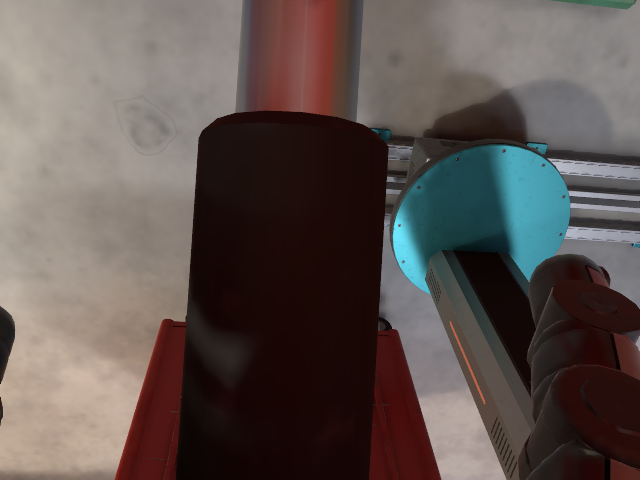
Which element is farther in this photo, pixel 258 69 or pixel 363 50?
pixel 363 50

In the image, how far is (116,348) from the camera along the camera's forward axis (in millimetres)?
1726

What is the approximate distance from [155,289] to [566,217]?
3.804 feet

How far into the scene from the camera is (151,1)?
1220 millimetres

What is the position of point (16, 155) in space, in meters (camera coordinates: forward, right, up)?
(1.382, -0.784, 0.218)

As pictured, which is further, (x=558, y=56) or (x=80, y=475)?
(x=80, y=475)

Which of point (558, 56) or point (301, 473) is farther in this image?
point (558, 56)

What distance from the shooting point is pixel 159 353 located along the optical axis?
1398mm

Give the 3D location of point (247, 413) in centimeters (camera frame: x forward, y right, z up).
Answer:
(6.5, -0.9, -2.1)

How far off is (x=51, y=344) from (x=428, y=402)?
1.298m

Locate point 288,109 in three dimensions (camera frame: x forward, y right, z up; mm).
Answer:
(71, -4, 17)

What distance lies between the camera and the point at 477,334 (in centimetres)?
105.4

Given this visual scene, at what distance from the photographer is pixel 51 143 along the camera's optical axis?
4.501ft

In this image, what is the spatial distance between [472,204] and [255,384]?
49.23 inches

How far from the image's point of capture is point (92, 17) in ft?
4.033

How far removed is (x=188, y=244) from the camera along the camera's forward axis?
1.548 m

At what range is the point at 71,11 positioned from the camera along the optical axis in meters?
1.220

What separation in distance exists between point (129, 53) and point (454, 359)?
138.0 cm

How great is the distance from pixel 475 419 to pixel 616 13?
1.422 meters

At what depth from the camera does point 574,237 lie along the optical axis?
1.577 meters

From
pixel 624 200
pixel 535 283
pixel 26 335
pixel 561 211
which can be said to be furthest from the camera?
pixel 26 335

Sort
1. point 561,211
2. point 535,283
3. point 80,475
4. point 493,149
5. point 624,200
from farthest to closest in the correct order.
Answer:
point 80,475 > point 624,200 > point 561,211 > point 493,149 > point 535,283

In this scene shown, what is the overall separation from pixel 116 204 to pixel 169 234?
6.44 inches
